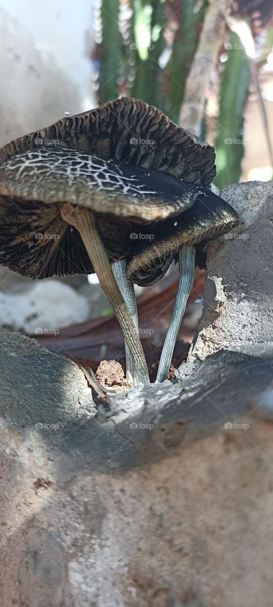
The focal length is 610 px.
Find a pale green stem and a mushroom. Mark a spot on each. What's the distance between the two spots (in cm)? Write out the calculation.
Pale green stem: pixel (177, 309), depth ≈ 22.9 cm
Mushroom: pixel (187, 253), depth ≈ 22.6 cm
Difference across the image ≈ 2.1 cm
Depth difference = 22.9 − 22.6 = 0.3 cm
Distance = √(difference across the image² + depth difference²) = √(2.1² + 0.3²) = 2.1 cm
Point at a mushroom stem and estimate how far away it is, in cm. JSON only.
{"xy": [107, 281], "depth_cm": 20.9}
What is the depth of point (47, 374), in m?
0.206
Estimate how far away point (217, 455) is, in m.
0.160
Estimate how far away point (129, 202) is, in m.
0.173
